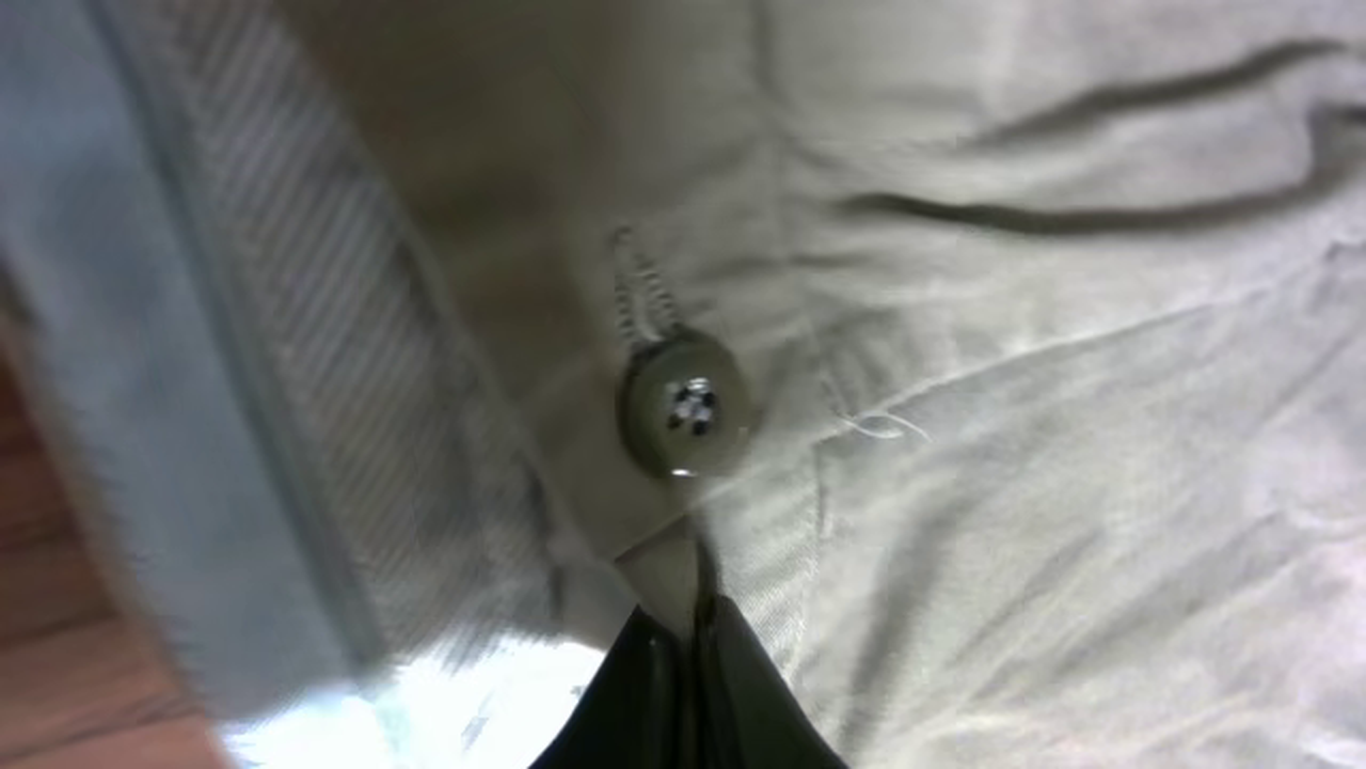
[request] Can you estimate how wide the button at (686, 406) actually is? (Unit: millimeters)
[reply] My estimate is 20 mm.
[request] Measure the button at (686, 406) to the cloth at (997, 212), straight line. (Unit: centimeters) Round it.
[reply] Estimated: 7 cm.
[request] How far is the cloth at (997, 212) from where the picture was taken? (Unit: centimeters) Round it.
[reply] Its depth is about 12 cm.
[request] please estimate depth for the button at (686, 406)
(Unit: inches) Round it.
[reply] The button at (686, 406) sits about 4 in away.
